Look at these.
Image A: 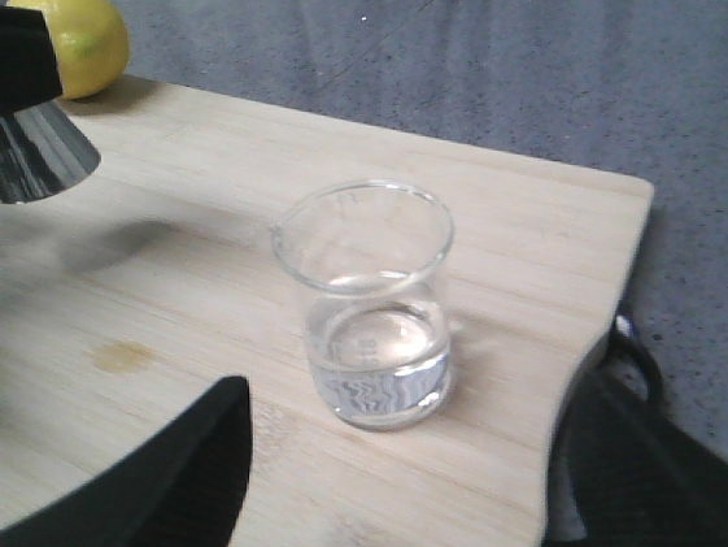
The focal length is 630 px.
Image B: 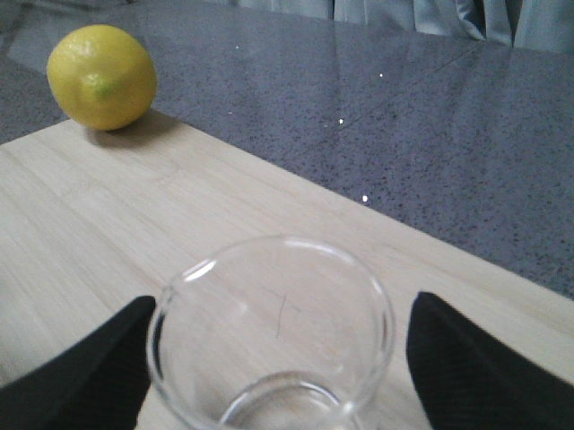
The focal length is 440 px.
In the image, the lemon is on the left.
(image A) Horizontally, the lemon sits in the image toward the left.
